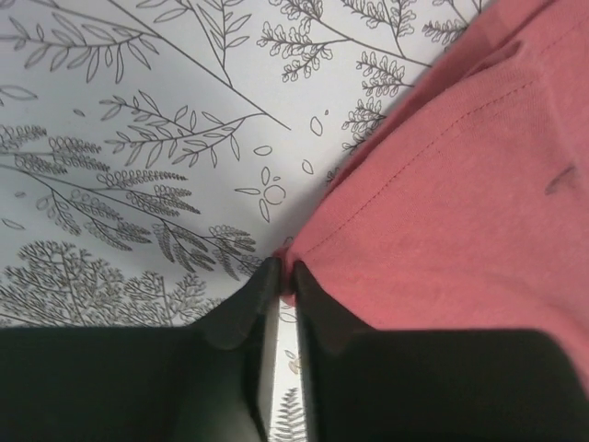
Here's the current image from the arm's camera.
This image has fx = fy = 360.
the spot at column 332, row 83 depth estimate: 123 mm
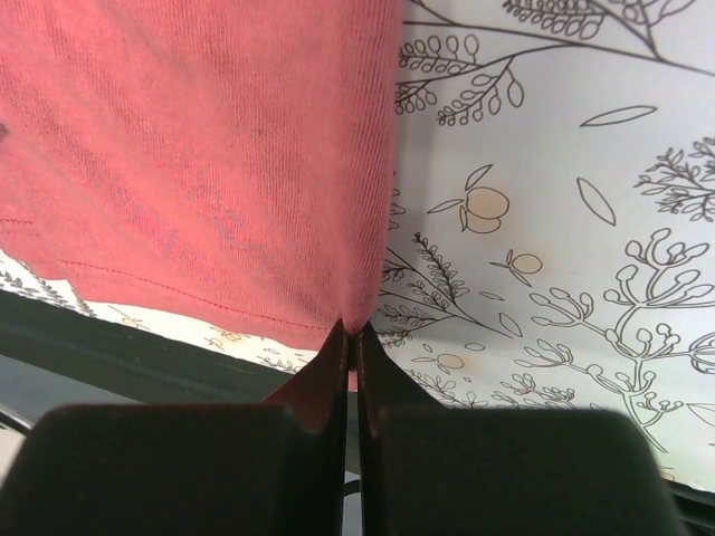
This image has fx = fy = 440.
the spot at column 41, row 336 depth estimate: 282 mm
